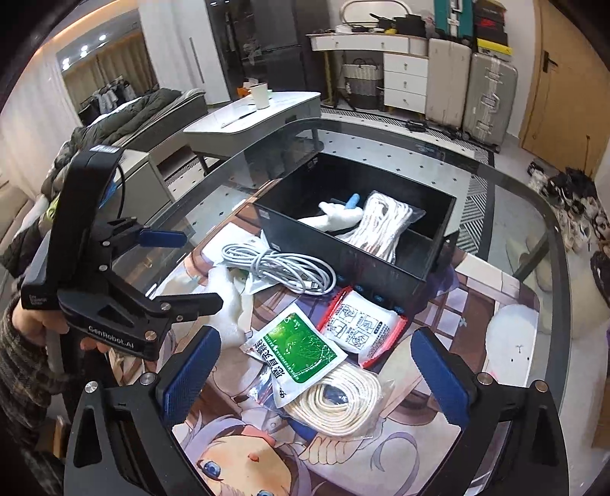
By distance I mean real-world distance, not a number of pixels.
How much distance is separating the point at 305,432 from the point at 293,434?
1.0 centimetres

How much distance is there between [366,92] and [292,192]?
6.255ft

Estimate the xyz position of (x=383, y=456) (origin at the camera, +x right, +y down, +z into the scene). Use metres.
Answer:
(0.057, 0.163, 0.143)

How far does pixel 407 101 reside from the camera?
1.37 m

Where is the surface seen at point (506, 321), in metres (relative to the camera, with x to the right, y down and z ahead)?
(0.214, 0.064, 0.193)

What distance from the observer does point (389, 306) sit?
0.21 meters

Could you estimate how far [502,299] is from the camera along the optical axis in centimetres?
20.8

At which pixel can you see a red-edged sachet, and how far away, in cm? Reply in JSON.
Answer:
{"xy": [357, 324], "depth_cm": 19.5}

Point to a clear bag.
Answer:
[335,400]

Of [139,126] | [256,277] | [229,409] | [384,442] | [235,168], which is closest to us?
[384,442]

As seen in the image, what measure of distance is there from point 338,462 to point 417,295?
0.522 ft

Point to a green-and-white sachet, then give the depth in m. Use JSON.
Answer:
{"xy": [301, 351], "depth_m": 0.189}

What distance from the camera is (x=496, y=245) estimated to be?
0.67 m

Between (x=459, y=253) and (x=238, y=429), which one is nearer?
(x=238, y=429)

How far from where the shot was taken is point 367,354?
0.18m

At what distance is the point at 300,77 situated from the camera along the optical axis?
161.4cm

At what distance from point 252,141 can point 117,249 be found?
868mm

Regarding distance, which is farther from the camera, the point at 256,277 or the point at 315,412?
the point at 256,277

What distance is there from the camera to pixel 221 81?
6.904ft

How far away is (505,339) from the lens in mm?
182
